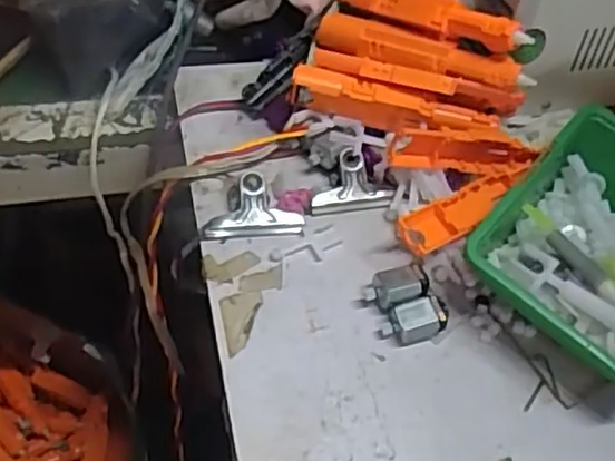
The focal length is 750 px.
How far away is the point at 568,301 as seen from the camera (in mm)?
360

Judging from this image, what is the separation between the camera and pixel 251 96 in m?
0.456

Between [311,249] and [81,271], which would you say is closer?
[311,249]

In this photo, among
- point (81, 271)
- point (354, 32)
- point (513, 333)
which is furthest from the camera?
point (81, 271)

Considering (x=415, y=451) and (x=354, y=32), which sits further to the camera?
(x=354, y=32)

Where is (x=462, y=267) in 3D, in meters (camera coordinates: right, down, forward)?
(0.084, 0.020, 0.404)

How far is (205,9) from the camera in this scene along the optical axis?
0.527 meters

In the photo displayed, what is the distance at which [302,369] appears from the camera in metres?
0.369

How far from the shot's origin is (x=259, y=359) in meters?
0.370

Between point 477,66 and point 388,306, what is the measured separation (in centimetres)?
14.1

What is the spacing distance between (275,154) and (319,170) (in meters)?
0.028

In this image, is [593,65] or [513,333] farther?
[593,65]

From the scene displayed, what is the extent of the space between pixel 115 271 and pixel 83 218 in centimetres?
6.9

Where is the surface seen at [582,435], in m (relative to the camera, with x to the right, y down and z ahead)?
(0.134, 0.101, 0.362)

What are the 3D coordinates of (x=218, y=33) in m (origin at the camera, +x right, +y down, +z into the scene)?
(-0.063, -0.140, 0.534)

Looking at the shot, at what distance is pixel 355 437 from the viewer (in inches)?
13.85

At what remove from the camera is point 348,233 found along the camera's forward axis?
1.372ft

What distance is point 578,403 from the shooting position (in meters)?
0.371

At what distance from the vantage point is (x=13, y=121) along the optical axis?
0.467 metres

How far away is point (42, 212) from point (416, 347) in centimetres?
53.1

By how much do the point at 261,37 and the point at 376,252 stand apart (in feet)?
0.614

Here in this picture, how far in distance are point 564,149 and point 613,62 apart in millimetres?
90

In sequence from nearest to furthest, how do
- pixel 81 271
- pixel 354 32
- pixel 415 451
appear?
pixel 415 451
pixel 354 32
pixel 81 271
